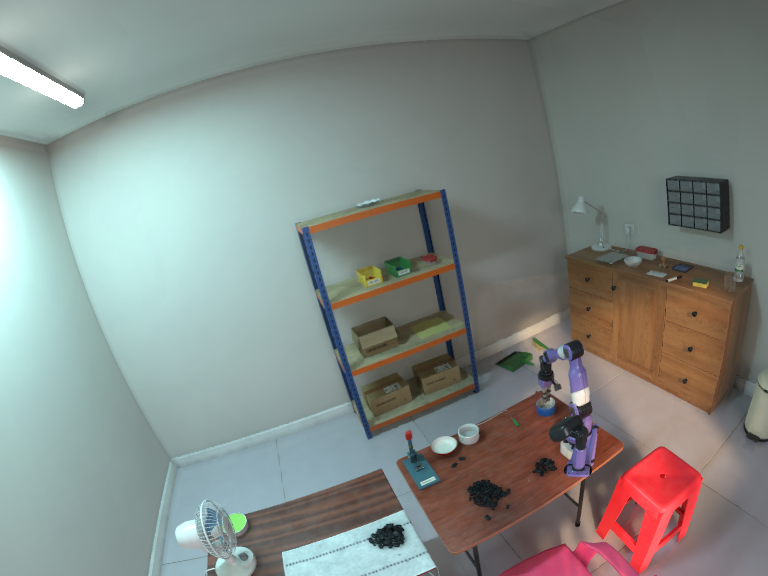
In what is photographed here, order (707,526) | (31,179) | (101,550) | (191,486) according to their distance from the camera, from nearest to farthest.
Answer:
(707,526) → (101,550) → (31,179) → (191,486)

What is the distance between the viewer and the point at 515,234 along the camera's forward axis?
9.737ft

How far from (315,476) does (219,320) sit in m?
1.214

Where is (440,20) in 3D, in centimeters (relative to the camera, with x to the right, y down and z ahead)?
(36.0, -170.5, 198.1)

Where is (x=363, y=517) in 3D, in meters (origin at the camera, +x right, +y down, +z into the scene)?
(-0.076, 0.847, 1.223)

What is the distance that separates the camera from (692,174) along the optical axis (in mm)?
1750

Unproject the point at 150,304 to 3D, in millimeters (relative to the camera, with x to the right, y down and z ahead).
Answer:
(-1557, 110, 2198)

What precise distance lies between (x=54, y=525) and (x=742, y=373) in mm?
3884

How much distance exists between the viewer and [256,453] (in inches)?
100.68

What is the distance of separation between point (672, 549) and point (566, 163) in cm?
285.8

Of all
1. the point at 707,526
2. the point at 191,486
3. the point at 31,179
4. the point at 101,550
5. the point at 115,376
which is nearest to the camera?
the point at 707,526

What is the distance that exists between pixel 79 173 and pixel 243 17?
1.512 m

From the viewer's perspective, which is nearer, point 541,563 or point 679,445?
point 541,563

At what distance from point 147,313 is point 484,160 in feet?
8.784

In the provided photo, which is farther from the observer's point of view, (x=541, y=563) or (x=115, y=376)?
(x=115, y=376)

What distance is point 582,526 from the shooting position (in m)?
1.403

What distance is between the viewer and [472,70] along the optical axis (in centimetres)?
252.7

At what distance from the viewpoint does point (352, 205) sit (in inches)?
98.28

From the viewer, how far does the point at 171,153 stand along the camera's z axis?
6.674 ft

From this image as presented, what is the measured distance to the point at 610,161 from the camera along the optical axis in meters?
2.378

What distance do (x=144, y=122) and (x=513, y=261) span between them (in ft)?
9.666

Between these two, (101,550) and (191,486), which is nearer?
(101,550)

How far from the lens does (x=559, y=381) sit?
254.1cm
